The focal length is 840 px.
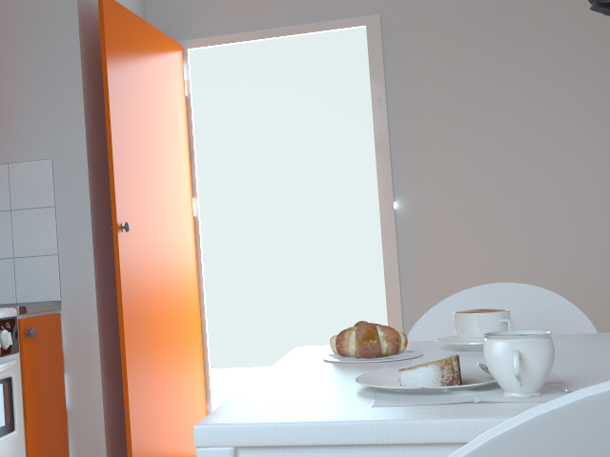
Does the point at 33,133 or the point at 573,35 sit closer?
the point at 33,133

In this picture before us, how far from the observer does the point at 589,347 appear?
1.43m

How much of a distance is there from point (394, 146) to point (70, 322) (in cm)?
169

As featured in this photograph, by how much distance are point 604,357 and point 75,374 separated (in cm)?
230

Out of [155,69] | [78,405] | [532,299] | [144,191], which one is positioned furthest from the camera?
[155,69]

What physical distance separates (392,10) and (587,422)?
367cm

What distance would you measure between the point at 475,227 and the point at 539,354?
9.78 ft

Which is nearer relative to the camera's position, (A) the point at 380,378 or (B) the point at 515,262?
(A) the point at 380,378

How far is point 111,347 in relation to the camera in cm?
327

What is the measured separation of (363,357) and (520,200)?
2.61 m

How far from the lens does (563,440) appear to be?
1.58ft

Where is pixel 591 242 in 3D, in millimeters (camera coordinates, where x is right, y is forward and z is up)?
(1231, 3830, -62)

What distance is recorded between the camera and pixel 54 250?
3167 millimetres

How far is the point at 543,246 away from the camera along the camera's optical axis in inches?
152

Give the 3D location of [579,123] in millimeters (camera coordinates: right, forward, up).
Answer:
(1181, 3852, 456)

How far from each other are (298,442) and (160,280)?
8.85 ft

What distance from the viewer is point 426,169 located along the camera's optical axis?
12.9 ft

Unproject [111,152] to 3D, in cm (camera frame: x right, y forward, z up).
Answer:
(-73, 314, 29)

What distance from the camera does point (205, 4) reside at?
4077 mm

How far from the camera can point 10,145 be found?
3.21m

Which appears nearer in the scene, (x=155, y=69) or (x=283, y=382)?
(x=283, y=382)

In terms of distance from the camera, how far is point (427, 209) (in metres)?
3.92

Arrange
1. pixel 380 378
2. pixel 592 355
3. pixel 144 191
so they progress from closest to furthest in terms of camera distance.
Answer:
pixel 380 378
pixel 592 355
pixel 144 191
